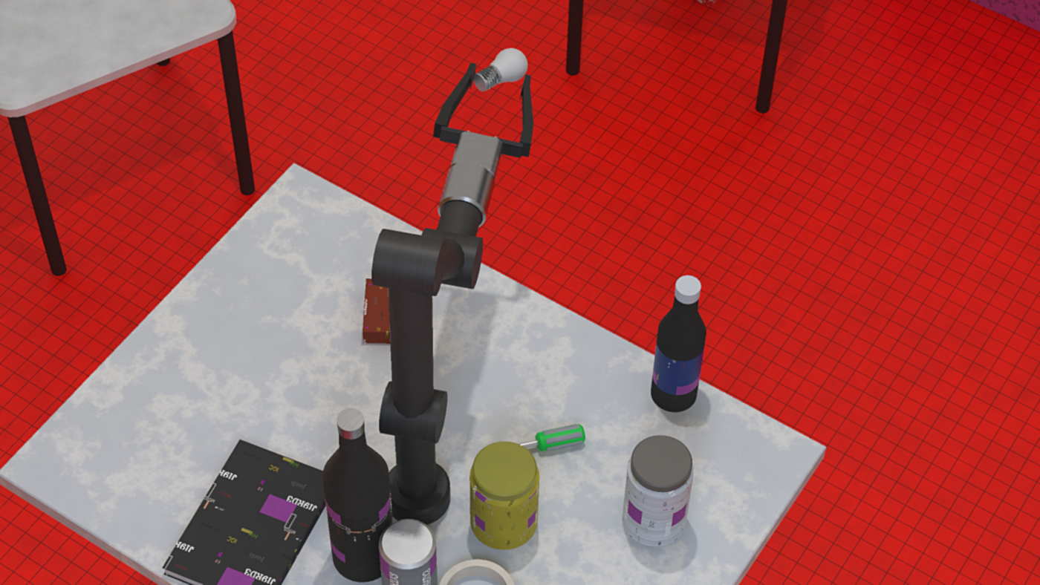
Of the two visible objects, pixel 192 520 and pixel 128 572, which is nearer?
pixel 192 520

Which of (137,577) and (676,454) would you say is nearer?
(676,454)

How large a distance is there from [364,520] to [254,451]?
26.3 cm

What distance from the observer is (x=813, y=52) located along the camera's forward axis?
4.02 m

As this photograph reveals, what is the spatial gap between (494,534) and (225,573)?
1.067ft

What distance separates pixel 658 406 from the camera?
258.8 centimetres

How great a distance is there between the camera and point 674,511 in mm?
2401

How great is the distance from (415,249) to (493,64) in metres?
0.50

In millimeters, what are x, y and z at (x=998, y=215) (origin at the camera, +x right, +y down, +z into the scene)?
(895, -144, 3779)

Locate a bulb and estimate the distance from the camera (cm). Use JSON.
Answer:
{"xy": [502, 70], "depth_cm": 253.8}

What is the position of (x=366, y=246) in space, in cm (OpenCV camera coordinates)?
(-20.8, -6.2, 273.7)

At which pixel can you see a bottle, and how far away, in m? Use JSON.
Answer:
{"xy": [679, 350], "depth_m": 2.473}

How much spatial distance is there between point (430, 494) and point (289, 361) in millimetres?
295

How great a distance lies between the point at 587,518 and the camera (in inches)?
97.97

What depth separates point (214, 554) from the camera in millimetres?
2432

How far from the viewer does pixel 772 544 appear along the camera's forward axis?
3351 millimetres

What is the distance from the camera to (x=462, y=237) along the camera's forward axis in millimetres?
2334

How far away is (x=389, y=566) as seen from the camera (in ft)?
7.60

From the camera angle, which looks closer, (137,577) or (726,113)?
(137,577)
